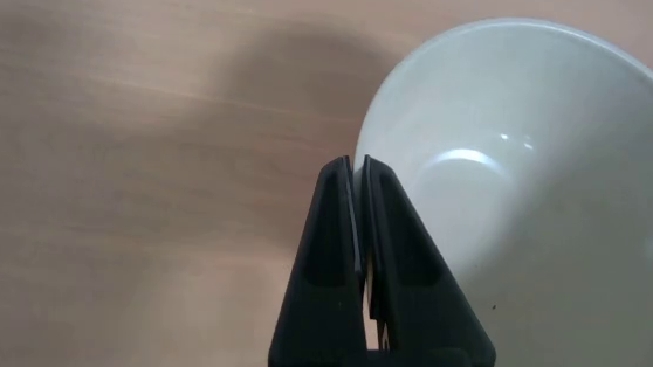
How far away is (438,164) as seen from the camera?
17.8cm

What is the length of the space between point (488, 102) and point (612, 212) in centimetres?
7.3

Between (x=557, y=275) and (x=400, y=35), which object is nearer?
(x=557, y=275)

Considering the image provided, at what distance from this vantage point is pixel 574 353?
0.492 feet

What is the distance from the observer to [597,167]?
16.7 cm

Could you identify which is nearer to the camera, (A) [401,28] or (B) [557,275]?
(B) [557,275]

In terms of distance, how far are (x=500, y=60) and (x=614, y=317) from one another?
11.4cm

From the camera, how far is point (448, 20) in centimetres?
25.0

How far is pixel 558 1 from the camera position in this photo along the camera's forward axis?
1.017 feet

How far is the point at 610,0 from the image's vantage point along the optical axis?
0.342 m

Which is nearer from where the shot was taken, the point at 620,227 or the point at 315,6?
the point at 620,227

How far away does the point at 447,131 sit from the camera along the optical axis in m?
0.172

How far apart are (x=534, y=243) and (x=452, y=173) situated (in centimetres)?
5.0

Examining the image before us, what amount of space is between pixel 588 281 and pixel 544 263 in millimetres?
18

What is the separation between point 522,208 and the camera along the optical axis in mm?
181

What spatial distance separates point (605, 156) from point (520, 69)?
5.6cm

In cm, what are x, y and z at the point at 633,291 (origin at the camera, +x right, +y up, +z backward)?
(12.4, -4.4, -15.0)

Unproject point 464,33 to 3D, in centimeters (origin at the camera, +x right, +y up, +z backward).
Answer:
(5.0, 5.5, -13.8)

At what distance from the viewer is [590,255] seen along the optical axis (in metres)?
0.165

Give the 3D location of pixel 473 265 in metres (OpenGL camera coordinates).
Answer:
(0.069, -0.038, -0.176)

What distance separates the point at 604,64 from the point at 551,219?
0.228 feet
